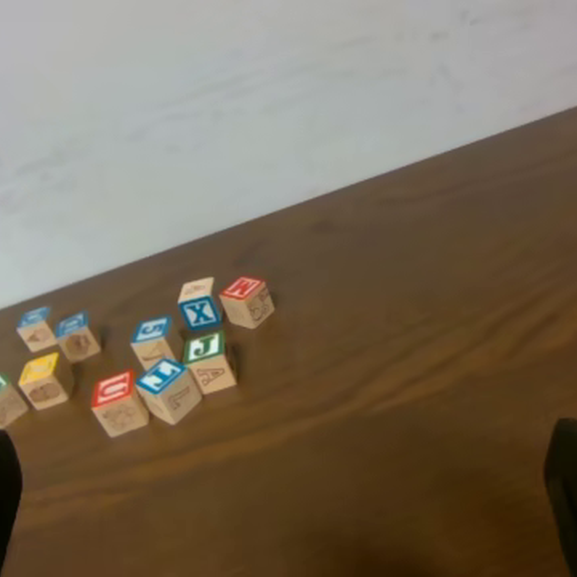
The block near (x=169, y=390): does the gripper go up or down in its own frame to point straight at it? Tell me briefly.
It's down in the gripper's frame.
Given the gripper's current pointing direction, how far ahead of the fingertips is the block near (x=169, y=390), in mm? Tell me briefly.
220 millimeters forward.
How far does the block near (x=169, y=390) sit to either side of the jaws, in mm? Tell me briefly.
Close to 72 millimeters left.
